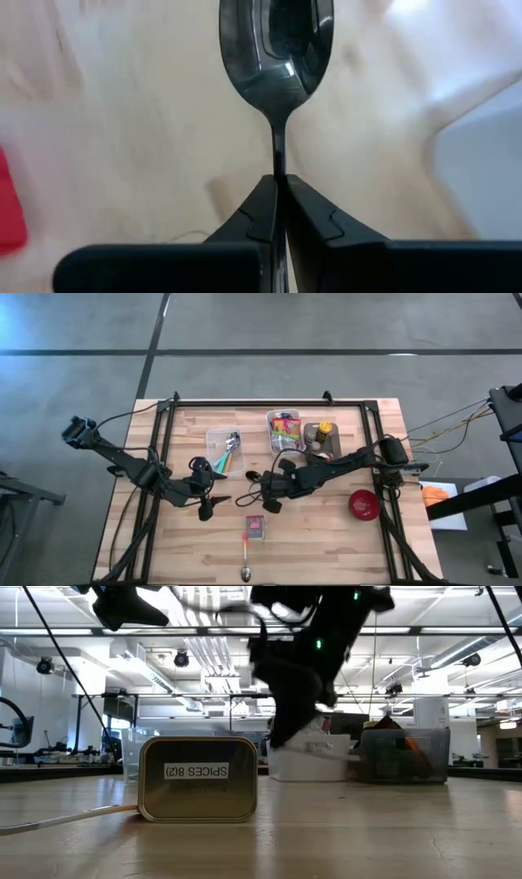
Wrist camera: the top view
please estimate depth for the metal spoon seen at <276, 49>
[cm] Number only. -> 9.6
i need the depth for pixel <305, 17>
[cm] Number only. -> 9.6
From where this photo was taken, how far away is pixel <439, 230> in cm? Number only. -> 17.6
